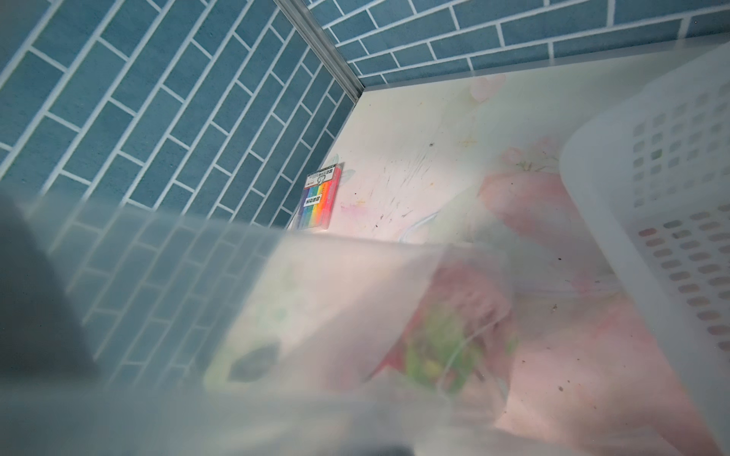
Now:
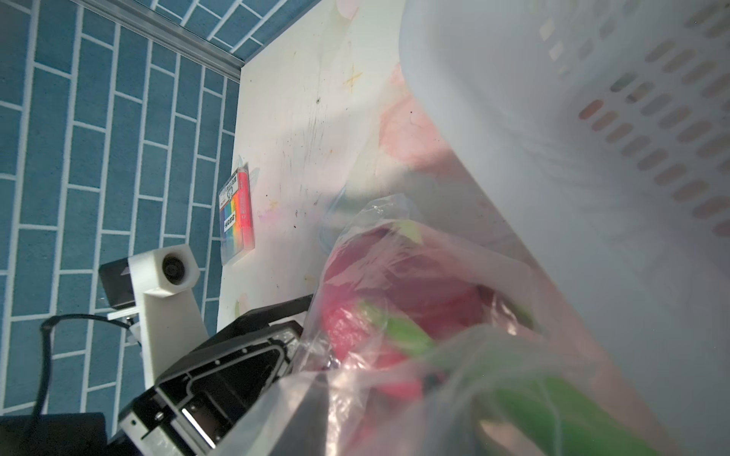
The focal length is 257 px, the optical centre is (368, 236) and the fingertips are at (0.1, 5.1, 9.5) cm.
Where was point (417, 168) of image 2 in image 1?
[505, 222]
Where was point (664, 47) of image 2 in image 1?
[702, 215]
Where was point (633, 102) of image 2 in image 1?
[676, 238]
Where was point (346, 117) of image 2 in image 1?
[454, 165]
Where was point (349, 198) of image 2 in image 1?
[438, 223]
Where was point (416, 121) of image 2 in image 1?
[515, 191]
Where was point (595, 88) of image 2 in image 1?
[654, 221]
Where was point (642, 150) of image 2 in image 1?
[674, 268]
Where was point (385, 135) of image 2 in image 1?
[484, 191]
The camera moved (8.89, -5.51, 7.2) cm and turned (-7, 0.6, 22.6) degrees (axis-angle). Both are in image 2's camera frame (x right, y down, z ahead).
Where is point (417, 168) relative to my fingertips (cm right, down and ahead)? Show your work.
Same point in image 1: (505, 222)
Lens distortion: small
Without the rotation = (505, 222) rotated by (7, -0.6, -22.6) degrees = (483, 139)
Disparity in x = 483 - 417 = 66 px
Pixels from centre = 483 - 368 = 115 px
Depth = (focal length × move right - pixels from centre × move ahead) / disparity = (257 × 8.89 - 115 × 7.2) / 66 = (2284.73 - 828) / 66 = 1456.73 / 66 = 22.1 cm
Right of the camera ≈ 4.2 cm
Down from the camera ≈ -5.4 cm
Offset = (right, down, depth) - fingertips = (4.2, -5.4, 22.1) - (0.1, 5.1, 9.5) = (4.1, -10.5, 12.6) cm
If I closed now, would that point be between the fingertips? no
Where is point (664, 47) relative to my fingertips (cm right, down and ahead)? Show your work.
Same point in image 1: (702, 215)
Lens distortion: small
Without the rotation = (702, 215) rotated by (7, -0.6, -22.6) degrees = (670, 52)
Disparity in x = 670 - 664 = 6 px, too small to triangulate
Depth ≈ 12.8 cm
Right of the camera ≈ 14.7 cm
Down from the camera ≈ -8.8 cm
Offset = (right, down, depth) - fingertips = (14.7, -8.8, 12.8) - (0.1, 5.1, 9.5) = (14.6, -13.9, 3.3) cm
If I closed now, would that point be between the fingertips? no
